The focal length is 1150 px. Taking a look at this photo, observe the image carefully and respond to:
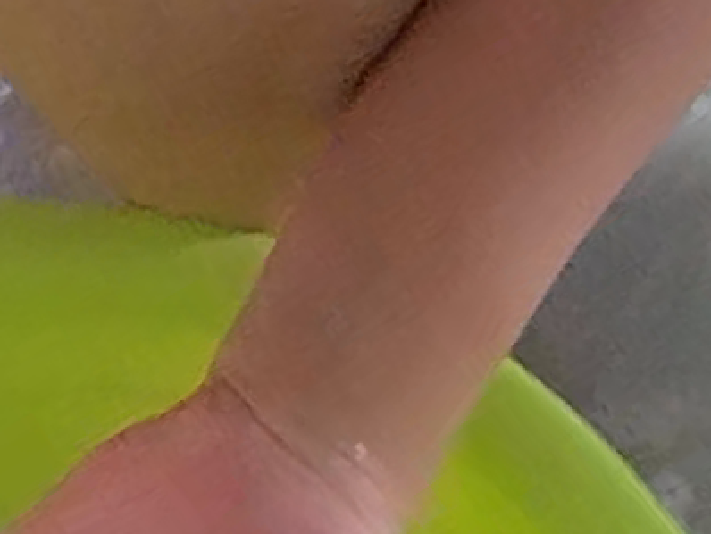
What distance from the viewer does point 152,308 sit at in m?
0.351

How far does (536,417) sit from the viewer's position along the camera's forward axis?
1.073ft

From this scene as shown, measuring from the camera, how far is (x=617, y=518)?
0.311m

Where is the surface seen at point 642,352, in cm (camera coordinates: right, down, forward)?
(13.4, 4.0, 52.6)

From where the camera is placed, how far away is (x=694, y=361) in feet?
1.704

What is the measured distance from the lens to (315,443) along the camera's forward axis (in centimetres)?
24.2

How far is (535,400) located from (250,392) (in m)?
0.107

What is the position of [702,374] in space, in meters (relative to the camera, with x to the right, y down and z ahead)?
(0.160, 0.050, 0.515)

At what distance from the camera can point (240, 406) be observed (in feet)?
0.824

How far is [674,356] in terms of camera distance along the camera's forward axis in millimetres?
523

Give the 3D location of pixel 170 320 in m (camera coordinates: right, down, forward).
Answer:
(-0.054, 0.016, 0.350)

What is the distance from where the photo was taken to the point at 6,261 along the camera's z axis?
357 millimetres

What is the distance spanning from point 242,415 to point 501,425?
0.353ft

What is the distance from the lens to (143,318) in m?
0.351
